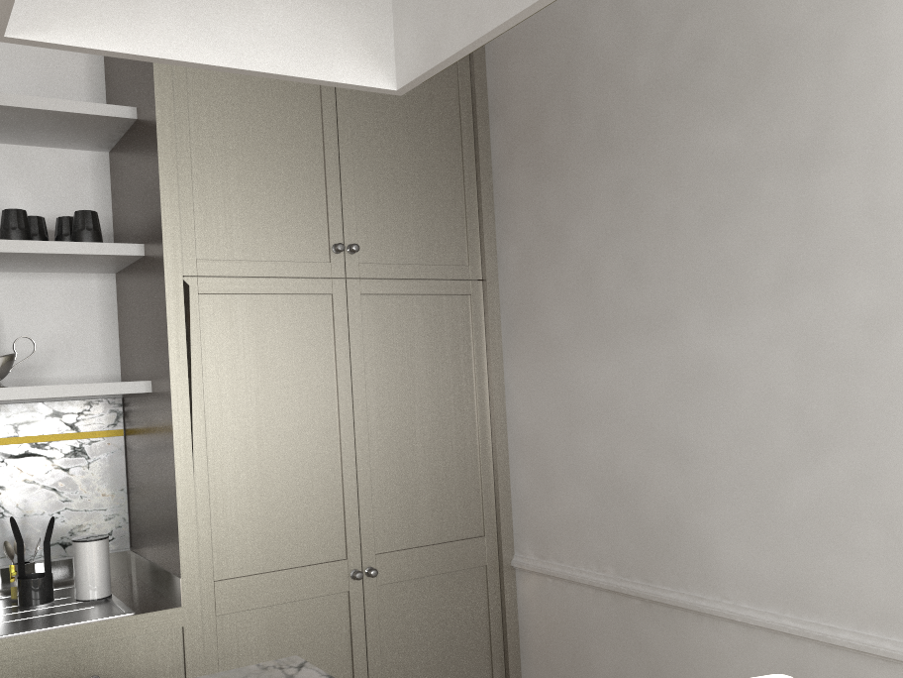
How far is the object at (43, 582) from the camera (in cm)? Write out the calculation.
Edge pixels: (13, 563), (109, 563)
Actual span ≈ 25.7 cm
Apparent span = 109 - 13 = 96 px
Focal length ≈ 880 px
Depth = focal length * actual span / apparent span = 880 * 25.7 / 96 = 235.6 cm
